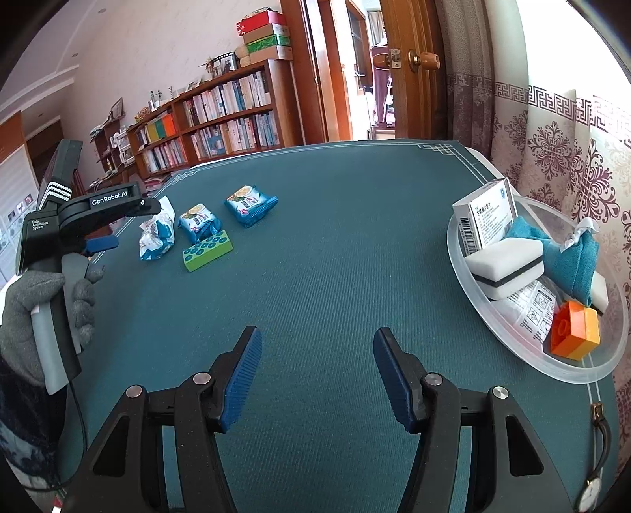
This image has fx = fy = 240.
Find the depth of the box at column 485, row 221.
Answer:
Estimated at 16.6cm.
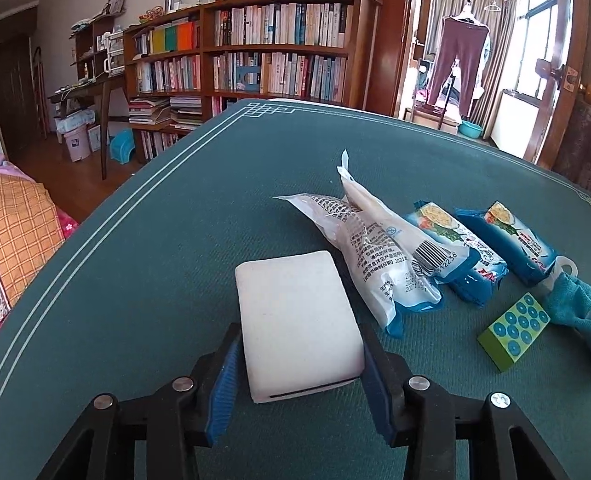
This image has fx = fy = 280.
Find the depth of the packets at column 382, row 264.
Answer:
Estimated at 13.4cm.
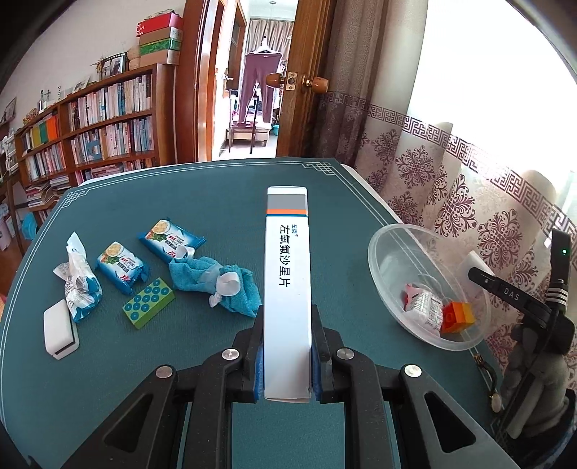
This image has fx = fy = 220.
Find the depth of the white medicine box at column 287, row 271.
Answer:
Estimated at 10.0cm.
